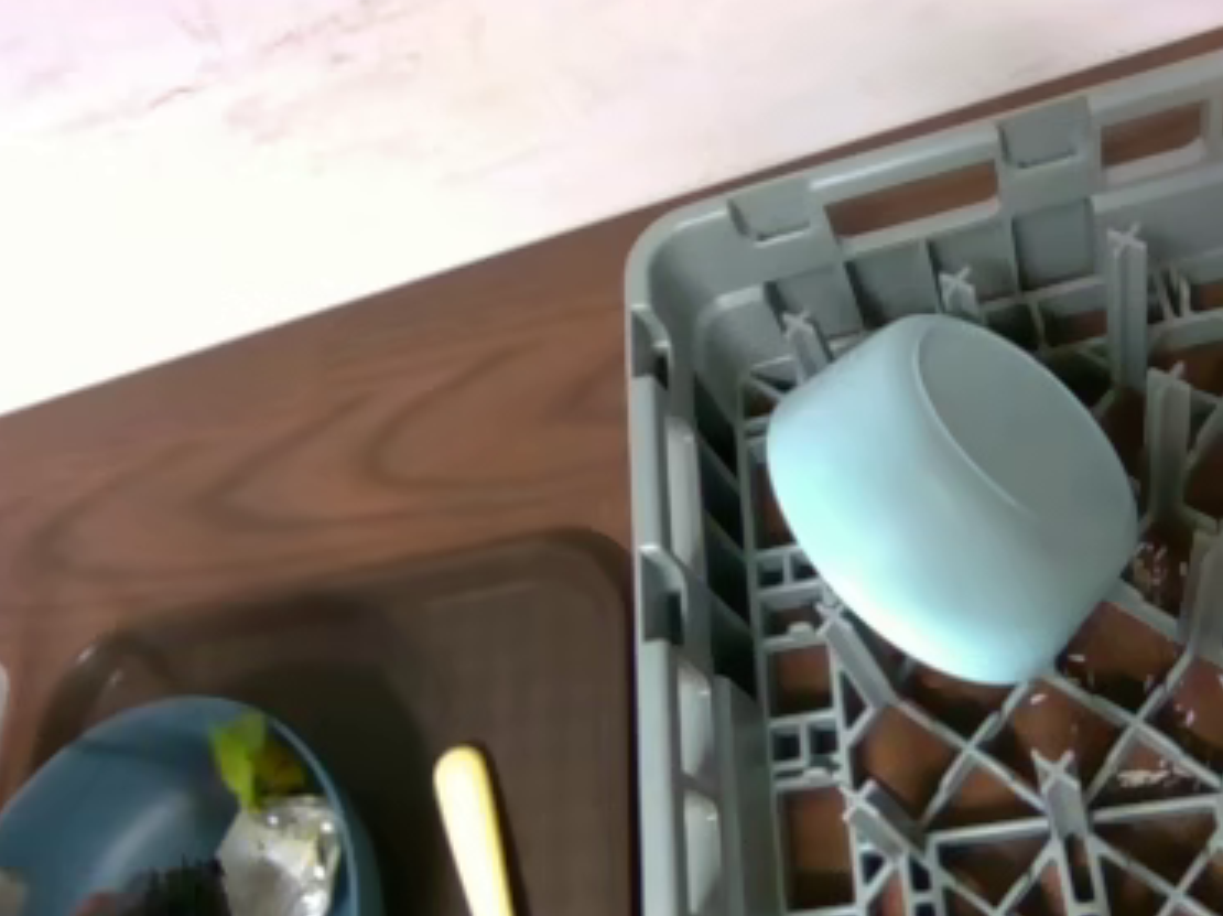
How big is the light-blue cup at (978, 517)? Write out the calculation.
Physical span ≈ 10.3 cm
Edges: (828, 367), (1080, 620)
Apparent span = sqrt((1080 - 828)^2 + (620 - 367)^2) = 357 px
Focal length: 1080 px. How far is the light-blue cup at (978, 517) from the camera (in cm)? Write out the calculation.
Distance from the camera = focal length * physical span / apparent span = 1080 * 10.3 / 357 = 31.2 cm
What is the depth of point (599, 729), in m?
0.418
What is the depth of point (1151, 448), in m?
0.349
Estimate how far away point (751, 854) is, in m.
0.349
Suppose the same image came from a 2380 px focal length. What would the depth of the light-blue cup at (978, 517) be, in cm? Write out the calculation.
Distance from the camera = focal length * physical span / apparent span = 2380 * 10.3 / 357 = 68.7 cm
